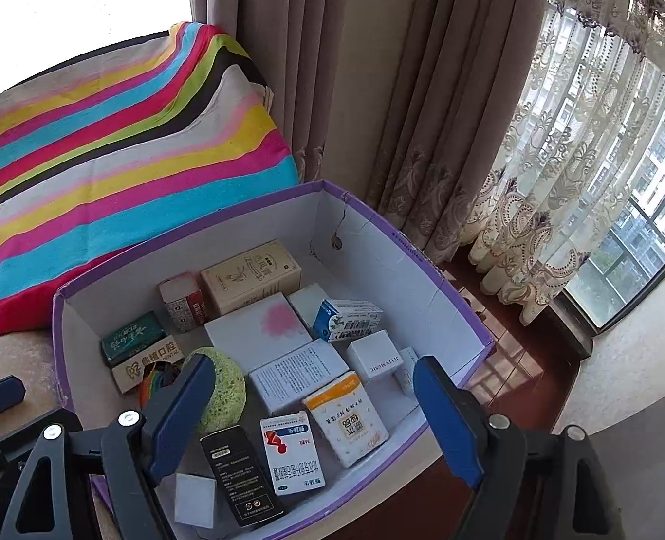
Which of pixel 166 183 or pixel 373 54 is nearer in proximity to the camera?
pixel 166 183

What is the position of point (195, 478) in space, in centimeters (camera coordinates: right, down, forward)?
(-10.5, 16.6, 17.7)

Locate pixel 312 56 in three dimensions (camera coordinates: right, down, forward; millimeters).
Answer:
(-33, -431, 492)

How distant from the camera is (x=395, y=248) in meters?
0.288

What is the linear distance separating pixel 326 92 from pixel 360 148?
321 millimetres

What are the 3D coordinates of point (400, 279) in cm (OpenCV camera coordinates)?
(6.9, 0.9, 29.9)

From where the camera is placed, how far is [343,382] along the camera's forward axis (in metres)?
0.258

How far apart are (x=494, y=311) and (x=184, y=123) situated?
1124 millimetres

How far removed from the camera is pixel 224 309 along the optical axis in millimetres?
274

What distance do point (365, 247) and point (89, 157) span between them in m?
0.426

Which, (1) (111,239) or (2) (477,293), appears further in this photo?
(2) (477,293)

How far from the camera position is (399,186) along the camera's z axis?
918 mm

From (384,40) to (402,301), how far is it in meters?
0.715

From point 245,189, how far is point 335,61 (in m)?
0.442

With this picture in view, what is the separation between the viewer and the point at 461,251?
3.621ft

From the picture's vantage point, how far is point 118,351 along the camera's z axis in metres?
0.236

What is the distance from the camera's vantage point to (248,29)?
1.195 ft

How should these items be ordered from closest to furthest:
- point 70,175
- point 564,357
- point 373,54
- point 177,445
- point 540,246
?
point 177,445
point 70,175
point 373,54
point 540,246
point 564,357

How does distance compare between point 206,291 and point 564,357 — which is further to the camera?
point 564,357

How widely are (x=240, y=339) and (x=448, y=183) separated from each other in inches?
29.94

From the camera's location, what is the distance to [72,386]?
147 millimetres

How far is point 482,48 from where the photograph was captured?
515 mm

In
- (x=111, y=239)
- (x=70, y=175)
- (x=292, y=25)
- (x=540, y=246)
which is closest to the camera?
(x=111, y=239)
